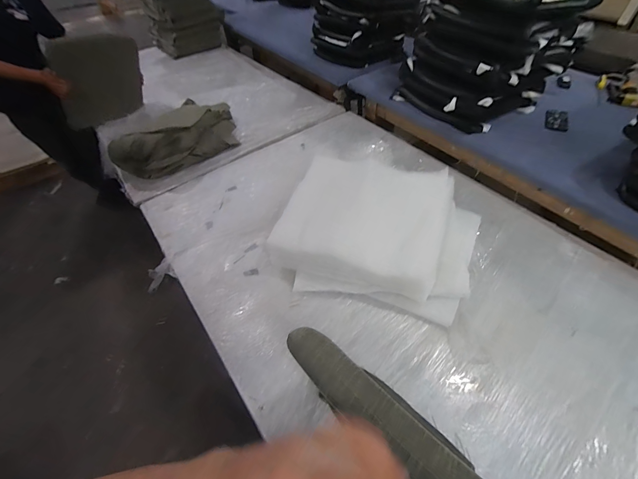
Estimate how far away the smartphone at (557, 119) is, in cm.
130.3
